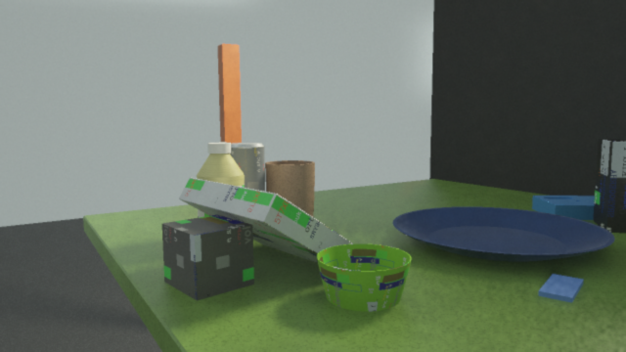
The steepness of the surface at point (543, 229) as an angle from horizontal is 20 deg.
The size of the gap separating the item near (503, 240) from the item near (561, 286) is 19 millimeters.
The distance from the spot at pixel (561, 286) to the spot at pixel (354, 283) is 217 millimeters.
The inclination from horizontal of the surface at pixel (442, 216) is 25 deg.
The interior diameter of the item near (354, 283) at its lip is 87 millimeters.
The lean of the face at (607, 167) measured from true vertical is 0 deg.
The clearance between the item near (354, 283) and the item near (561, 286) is 128 millimeters.
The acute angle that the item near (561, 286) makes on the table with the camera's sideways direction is 52 deg.
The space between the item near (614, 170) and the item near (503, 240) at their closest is 59 millimeters.
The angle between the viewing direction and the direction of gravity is 83 deg.
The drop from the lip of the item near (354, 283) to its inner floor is 35 millimeters.
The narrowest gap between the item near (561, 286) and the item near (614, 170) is 265 millimeters.
